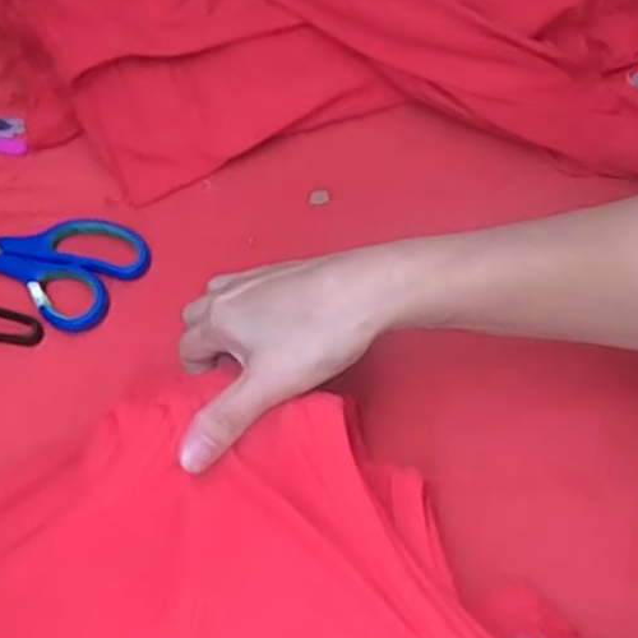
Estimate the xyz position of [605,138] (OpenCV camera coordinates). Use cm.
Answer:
(17.1, -10.8, 48.5)

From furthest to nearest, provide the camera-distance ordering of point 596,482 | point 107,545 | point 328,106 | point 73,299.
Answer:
point 328,106 → point 73,299 → point 596,482 → point 107,545

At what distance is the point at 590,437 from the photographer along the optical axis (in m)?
0.415

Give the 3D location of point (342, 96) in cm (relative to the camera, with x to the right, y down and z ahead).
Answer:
(1.5, -14.2, 51.1)

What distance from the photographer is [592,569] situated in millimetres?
382

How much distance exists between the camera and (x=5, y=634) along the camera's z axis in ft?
1.125

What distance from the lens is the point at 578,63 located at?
1.610 ft

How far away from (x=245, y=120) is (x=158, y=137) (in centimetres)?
5.6

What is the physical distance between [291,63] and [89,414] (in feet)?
0.840

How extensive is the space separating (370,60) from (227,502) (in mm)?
296

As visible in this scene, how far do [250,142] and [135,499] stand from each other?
244mm

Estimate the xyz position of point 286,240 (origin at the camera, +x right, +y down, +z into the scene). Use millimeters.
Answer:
(-20, -48, 486)

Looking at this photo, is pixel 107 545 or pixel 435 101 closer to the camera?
pixel 107 545

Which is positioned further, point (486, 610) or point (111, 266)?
point (111, 266)

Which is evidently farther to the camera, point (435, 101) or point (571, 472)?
point (435, 101)

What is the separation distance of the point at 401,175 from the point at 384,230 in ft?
0.122

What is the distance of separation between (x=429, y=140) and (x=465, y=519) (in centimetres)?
24.0

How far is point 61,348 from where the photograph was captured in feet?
1.466

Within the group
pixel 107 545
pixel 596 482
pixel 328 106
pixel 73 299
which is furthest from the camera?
pixel 328 106

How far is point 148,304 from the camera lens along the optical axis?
458mm

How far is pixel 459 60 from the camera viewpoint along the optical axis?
49.0 centimetres

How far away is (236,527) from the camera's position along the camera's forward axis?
1.128 ft

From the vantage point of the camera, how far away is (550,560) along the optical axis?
383 millimetres
